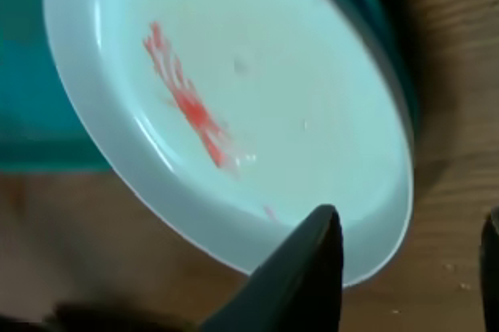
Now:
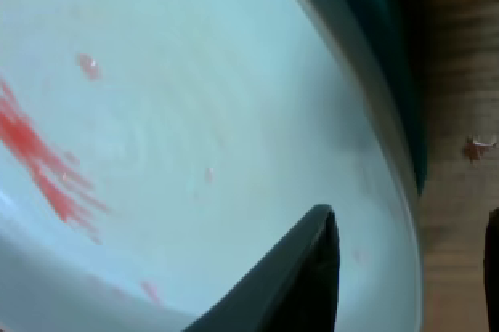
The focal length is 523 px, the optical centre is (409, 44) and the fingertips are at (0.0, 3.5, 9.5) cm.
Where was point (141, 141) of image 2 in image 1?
[266, 109]
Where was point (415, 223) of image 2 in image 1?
[412, 163]
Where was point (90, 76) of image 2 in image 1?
[240, 73]
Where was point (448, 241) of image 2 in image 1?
[446, 178]
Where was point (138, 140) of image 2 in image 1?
[266, 107]
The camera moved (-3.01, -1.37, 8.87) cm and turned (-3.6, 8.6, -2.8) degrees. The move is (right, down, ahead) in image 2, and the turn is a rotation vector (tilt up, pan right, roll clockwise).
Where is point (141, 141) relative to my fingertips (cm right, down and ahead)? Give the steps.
Same point in image 1: (266, 109)
Lens distortion: small
With the camera's turn undone = (266, 109) rotated by (3.6, -8.6, 2.8) degrees = (176, 69)
Parallax in y = 69 - 141 = -72 px
Pixels from centre = 69 - 44 = 25 px
Depth = (focal length * move down - pixels from centre * move ahead) / parallax = (523 * (-1.37) - 25 * 8.87) / (-72) = (-716.51 - 221.75) / (-72) = -938.26 / (-72) = 13.0 cm
Right of the camera = (x - centre x) * depth / focal length = (141 - 409) * 13.0 / 523 = -6.7 cm
Down from the camera = (y - centre y) * depth / focal length = (141 - 44) * 13.0 / 523 = 2.4 cm
From the fingertips = (right, down, depth) - fingertips = (-6.7, 2.4, 13.0) - (0.0, 3.5, 9.5) = (-6.7, -1.1, 3.5) cm
If I closed now, would that point be between the fingertips? no
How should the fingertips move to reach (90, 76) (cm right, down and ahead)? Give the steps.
Same point in image 1: (240, 73)
Lens distortion: small
With the camera's turn undone = (240, 73) rotated by (3.6, -8.6, 2.8) degrees = (148, 30)
Parallax in x = 148 - 90 = 58 px
Pixels from centre = 148 - 409 = -261 px
Depth = (focal length * move right - pixels from centre * move ahead) / parallax = (523 * (-3.01) - (-261) * 8.87) / 58 = (-1574.23 - (-2315.07)) / 58 = 740.84 / 58 = 12.8 cm
Right of the camera = (x - centre x) * depth / focal length = (90 - 409) * 12.8 / 523 = -7.8 cm
Down from the camera = (y - centre y) * depth / focal length = (76 - 44) * 12.8 / 523 = 0.8 cm
From the fingertips = (right, down, depth) - fingertips = (-7.8, 0.8, 12.8) - (0.0, 3.5, 9.5) = (-7.8, -2.7, 3.3) cm
If I closed now, would that point be between the fingertips? no
